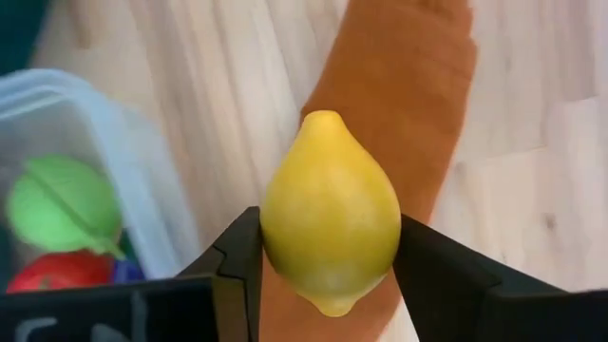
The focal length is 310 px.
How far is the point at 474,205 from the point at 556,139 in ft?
0.176

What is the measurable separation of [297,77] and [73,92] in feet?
0.349

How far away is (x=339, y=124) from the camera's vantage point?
9.5cm

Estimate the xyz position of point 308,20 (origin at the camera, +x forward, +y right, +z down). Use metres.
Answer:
(0.169, 0.004, -0.085)

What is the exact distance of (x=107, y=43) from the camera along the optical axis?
0.615 ft

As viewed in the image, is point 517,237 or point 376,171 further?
point 517,237

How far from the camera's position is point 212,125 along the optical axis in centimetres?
18.9

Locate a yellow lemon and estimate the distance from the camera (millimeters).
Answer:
(331, 223), 85 millimeters

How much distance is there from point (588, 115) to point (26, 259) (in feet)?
1.229

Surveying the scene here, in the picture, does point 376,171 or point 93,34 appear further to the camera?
point 93,34

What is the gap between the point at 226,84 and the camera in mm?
182

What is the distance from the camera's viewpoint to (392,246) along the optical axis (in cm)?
9.1

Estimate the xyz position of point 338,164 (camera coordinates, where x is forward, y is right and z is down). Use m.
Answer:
(0.088, 0.011, -0.003)

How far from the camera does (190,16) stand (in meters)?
0.177

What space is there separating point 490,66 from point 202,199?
0.183m

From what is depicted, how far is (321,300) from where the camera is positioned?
9.4 centimetres

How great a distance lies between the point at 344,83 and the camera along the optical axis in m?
0.145

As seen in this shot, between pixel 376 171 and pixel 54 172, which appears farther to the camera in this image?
pixel 54 172
